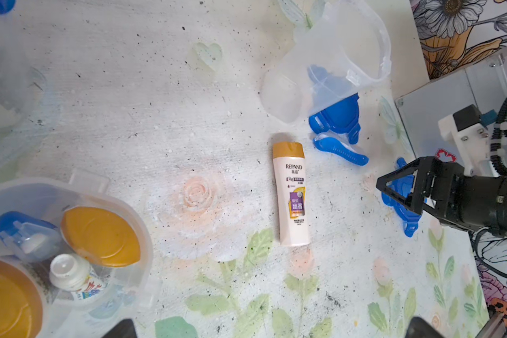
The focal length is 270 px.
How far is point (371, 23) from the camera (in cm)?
27.3
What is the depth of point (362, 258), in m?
0.407
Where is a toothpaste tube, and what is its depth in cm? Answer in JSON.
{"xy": [75, 277], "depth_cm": 14.8}
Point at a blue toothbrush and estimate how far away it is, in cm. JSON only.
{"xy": [25, 235], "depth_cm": 13.3}
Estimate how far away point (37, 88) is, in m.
0.231
